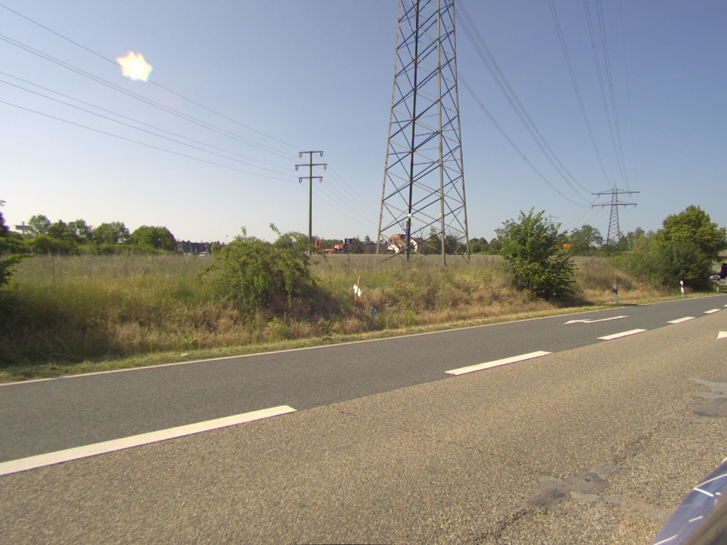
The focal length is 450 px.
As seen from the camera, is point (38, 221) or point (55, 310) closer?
point (55, 310)

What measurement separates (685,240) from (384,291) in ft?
122

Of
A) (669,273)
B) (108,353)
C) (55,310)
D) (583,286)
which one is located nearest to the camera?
(108,353)

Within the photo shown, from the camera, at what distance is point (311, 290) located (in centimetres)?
1465

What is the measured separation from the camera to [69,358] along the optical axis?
8.21 meters

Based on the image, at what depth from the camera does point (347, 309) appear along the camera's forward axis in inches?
553

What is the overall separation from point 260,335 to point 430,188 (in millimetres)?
34743

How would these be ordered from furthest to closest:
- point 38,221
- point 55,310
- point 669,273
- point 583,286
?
point 38,221 > point 669,273 > point 583,286 > point 55,310

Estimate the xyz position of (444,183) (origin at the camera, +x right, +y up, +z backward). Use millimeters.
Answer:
(6556, 7032, -37160)

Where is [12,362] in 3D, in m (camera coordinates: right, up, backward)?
(-6.20, -1.53, -7.74)

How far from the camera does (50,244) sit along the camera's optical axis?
209 feet

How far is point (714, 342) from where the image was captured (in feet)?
34.2

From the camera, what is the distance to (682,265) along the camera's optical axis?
40063 millimetres

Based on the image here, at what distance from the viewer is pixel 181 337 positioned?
1008 cm

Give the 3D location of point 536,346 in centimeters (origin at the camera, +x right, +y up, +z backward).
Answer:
(360, -149, -959)

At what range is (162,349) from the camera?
9.43m

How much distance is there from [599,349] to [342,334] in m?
6.24

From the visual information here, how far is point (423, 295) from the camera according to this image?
16937 mm

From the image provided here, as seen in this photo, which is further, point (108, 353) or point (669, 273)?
point (669, 273)

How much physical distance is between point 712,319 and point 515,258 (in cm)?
916

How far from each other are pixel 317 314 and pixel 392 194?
29.5m

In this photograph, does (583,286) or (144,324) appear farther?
(583,286)

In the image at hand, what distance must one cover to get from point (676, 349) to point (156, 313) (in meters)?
11.4
